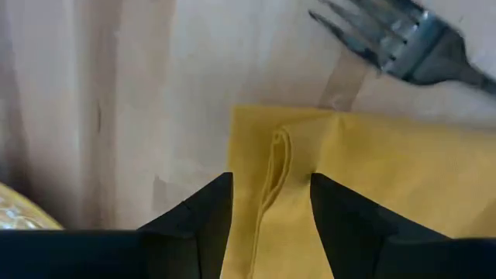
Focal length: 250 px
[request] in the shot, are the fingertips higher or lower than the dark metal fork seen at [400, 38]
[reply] In the shot, the fingertips appear lower than the dark metal fork seen at [400, 38].
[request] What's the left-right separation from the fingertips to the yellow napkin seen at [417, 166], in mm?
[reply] 67mm right, more or less.
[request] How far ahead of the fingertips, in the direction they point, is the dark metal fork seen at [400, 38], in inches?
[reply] Something like 0.4in.
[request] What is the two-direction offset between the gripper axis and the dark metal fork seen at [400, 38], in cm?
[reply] Move 4.9cm right and 6.0cm up.
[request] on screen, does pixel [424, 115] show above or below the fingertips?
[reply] In the image, pixel [424, 115] is above the fingertips.
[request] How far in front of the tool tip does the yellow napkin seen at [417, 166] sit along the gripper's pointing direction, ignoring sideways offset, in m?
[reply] About 0.008m along the axis.
